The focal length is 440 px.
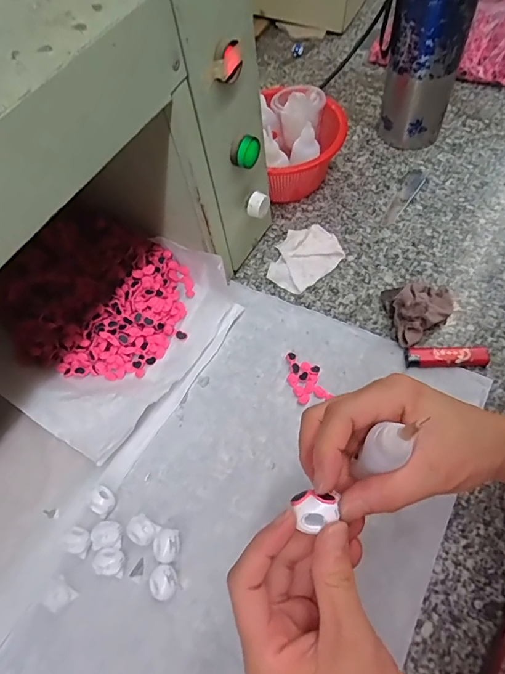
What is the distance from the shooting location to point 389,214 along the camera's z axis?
0.532 metres

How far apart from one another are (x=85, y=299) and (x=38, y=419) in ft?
0.431

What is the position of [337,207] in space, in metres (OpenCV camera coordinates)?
(0.105, -0.161, 0.546)

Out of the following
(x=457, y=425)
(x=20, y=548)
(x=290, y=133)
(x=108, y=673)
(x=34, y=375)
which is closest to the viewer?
(x=457, y=425)

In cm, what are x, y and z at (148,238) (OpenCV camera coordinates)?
(-11.6, -10.9, 48.9)

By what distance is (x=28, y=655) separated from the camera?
347 millimetres

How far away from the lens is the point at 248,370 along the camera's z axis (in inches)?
17.75

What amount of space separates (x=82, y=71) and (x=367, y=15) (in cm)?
71.1

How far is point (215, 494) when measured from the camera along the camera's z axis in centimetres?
39.4

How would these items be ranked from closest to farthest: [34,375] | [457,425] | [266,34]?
[457,425] < [34,375] < [266,34]

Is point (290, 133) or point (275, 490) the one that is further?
point (290, 133)

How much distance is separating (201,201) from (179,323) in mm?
128

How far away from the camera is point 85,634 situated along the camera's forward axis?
348mm

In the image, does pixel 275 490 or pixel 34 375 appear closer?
pixel 275 490

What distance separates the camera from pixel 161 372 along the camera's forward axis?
17.10 inches

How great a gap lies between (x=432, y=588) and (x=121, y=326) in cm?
35.8

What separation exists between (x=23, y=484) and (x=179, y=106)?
35.3 cm

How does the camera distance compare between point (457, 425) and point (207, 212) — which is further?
point (207, 212)

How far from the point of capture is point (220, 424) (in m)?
0.425

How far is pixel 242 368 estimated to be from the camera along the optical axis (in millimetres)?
453

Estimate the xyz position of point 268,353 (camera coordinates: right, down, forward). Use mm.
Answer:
(17, 17, 456)

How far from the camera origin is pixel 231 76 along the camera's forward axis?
0.336m

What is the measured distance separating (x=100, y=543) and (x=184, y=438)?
0.366ft
